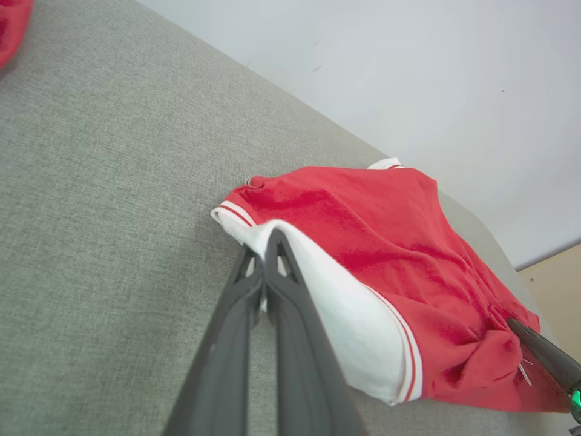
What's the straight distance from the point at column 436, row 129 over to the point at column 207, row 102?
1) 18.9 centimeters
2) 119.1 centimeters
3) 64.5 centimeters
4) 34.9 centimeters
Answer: 3)
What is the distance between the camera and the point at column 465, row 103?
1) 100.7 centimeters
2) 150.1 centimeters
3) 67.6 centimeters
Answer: 3)
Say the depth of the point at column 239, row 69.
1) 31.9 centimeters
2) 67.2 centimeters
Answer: 1)
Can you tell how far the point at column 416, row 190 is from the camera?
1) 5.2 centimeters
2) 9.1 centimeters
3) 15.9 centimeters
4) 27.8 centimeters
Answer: 4)
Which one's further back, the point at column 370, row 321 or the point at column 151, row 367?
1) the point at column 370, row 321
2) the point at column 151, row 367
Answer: 1)
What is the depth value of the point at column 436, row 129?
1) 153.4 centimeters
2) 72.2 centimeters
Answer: 2)
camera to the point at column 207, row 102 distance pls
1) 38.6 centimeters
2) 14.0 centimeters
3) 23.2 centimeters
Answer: 3)
